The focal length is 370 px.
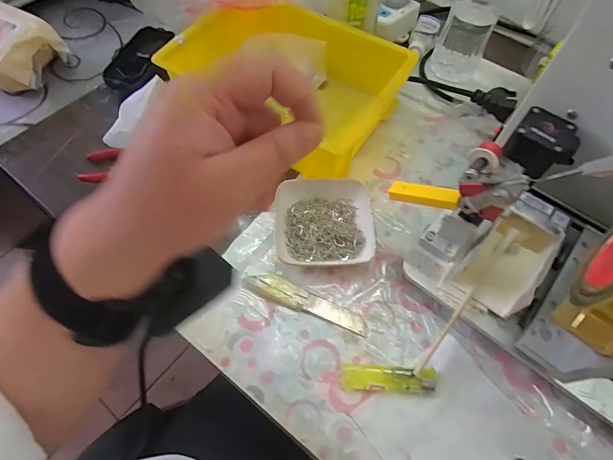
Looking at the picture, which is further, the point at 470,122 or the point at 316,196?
the point at 470,122

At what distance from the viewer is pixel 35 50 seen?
46.2 cm

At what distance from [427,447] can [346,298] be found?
135mm

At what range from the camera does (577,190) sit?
383mm

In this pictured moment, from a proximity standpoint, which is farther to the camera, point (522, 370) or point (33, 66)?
point (33, 66)

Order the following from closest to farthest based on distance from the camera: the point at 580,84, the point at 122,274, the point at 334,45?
the point at 122,274
the point at 580,84
the point at 334,45

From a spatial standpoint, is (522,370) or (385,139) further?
(385,139)

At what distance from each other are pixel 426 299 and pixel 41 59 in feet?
1.795

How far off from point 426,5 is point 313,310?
1.748 ft

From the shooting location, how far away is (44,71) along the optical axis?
18.93 inches

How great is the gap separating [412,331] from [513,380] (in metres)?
0.093

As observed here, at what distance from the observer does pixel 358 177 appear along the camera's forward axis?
1.368ft

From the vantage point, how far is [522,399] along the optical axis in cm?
31.2

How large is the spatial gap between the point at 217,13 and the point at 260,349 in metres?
0.384

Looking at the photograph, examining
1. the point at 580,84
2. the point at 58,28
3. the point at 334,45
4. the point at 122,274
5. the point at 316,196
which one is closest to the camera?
the point at 122,274

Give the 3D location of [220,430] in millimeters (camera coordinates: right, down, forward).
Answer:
(-91, 211, 390)

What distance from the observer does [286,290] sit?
0.346 meters

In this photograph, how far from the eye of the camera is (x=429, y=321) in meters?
0.340

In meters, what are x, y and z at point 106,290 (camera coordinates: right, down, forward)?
(-0.096, 0.029, 0.178)

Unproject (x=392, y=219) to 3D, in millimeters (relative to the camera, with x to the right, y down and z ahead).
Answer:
(92, -12, 396)

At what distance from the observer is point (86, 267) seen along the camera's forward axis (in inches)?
6.86

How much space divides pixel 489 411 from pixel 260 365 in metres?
0.194

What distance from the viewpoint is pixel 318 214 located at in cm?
38.0
